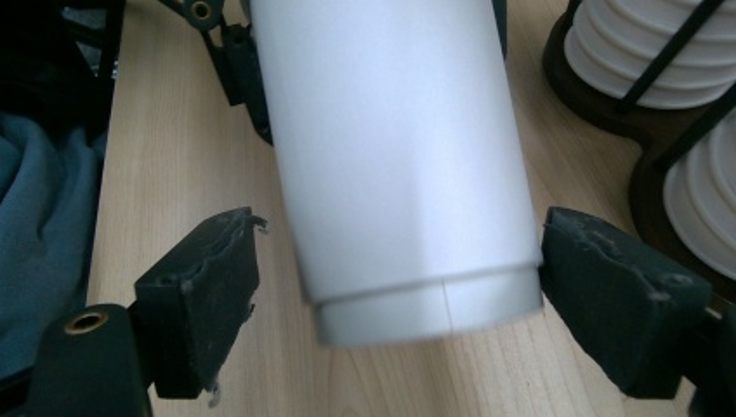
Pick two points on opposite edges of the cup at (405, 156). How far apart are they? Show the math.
Actual size: about 6.0 cm
Edges: (282, 180), (517, 135)
Apparent size = sqrt((517 - 282)^2 + (180 - 135)^2) = 239 px
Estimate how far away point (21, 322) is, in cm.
16.6
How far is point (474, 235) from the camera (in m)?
0.083
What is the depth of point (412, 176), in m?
0.081
